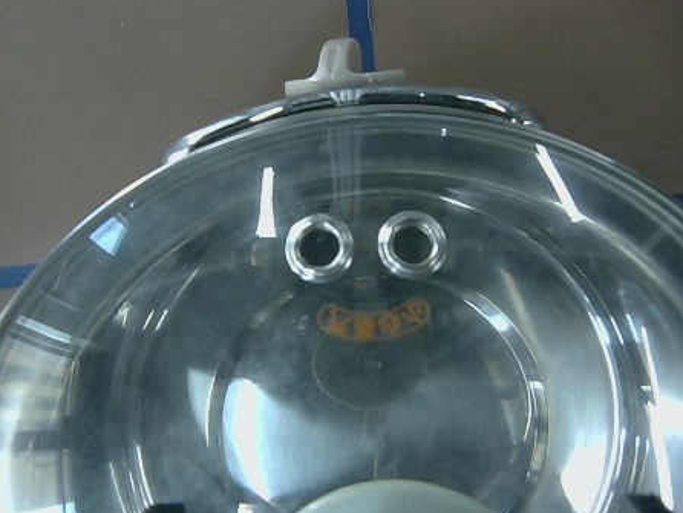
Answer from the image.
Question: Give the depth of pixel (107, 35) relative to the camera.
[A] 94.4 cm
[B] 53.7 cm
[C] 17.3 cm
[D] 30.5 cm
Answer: D

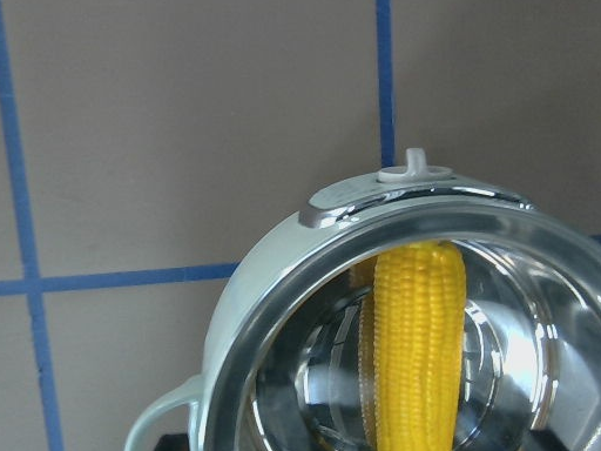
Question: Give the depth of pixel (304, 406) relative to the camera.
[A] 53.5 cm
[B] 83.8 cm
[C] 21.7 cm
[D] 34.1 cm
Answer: D

